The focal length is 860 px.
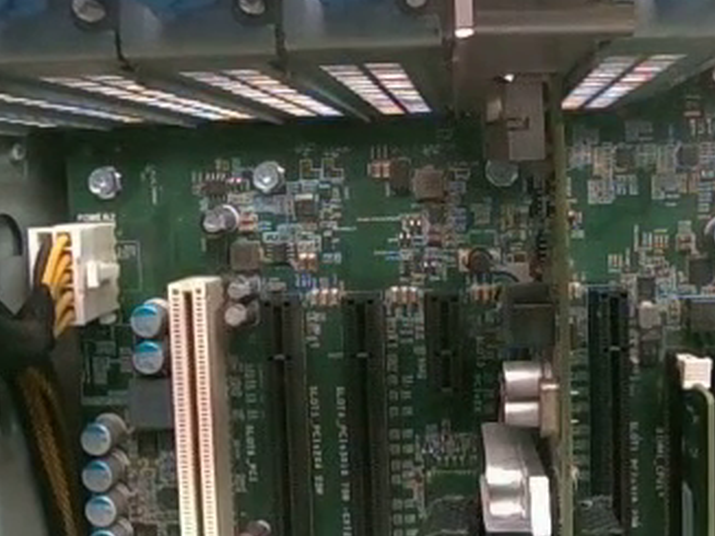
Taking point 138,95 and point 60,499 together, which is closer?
point 138,95

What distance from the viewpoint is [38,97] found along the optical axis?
151mm

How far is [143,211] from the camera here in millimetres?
227

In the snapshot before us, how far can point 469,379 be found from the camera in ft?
0.72

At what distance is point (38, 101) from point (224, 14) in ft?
0.20

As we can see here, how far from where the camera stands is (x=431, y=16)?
10.6 centimetres

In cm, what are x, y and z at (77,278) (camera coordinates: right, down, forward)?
(-6.3, 0.2, 20.6)

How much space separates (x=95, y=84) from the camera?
0.451 ft

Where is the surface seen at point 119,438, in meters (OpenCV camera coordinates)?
(-0.060, 0.043, 0.230)

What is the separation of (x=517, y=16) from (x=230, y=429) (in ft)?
0.50

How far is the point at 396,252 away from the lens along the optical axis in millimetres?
218

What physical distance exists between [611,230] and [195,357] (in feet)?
0.35

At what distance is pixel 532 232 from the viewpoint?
21.3 cm

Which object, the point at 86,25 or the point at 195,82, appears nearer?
the point at 86,25

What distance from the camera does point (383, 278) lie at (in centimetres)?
21.9

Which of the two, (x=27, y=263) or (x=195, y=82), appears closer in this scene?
(x=195, y=82)

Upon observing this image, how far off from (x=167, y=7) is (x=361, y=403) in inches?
5.34

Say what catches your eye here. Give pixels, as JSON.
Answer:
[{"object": "gpu", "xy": [556, 429]}]
